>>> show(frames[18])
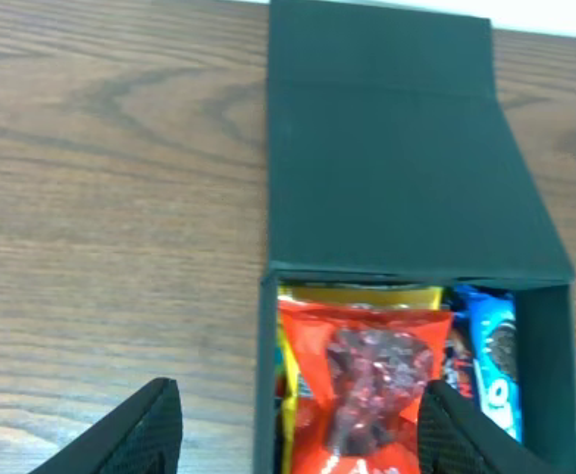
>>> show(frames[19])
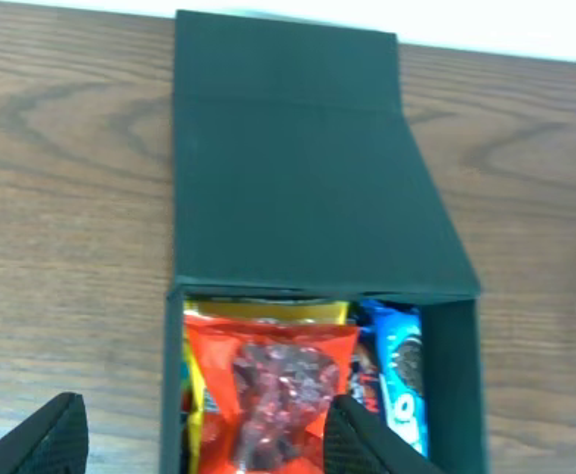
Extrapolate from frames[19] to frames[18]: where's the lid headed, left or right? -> right
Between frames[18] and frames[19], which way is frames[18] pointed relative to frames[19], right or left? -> left
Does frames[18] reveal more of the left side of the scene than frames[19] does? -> yes
